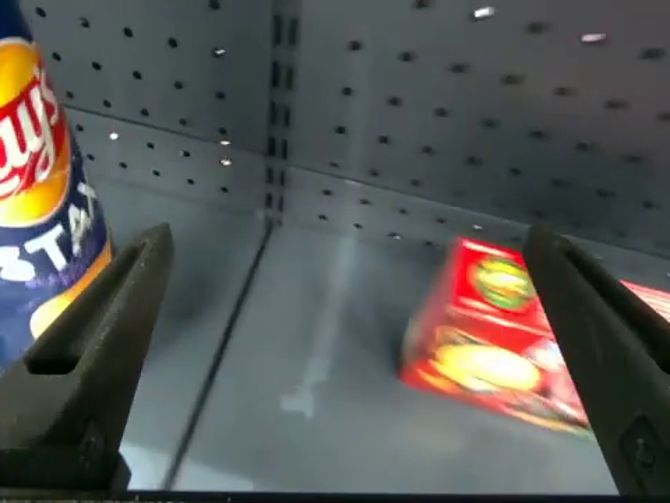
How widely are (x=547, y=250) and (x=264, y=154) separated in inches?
8.13

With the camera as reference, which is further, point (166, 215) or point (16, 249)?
point (166, 215)

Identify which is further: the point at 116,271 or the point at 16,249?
the point at 16,249

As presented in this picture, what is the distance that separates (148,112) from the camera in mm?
277

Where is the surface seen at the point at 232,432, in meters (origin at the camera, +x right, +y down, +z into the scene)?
(-0.056, 0.097, 0.244)

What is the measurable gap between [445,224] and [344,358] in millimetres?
108

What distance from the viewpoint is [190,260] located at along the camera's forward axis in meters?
0.301

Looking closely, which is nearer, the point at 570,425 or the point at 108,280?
the point at 108,280

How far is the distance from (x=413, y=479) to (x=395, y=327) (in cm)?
8.7

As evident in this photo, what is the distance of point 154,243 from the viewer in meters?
0.106

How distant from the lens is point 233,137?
278 mm

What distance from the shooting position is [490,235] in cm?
29.7

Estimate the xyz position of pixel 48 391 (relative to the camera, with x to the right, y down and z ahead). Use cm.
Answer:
(-4.5, 2.2, 6.9)

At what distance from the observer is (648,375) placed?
0.257 feet

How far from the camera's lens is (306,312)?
289 mm

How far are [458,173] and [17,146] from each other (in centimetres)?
21.5

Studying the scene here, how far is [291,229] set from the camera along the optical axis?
1.064 ft
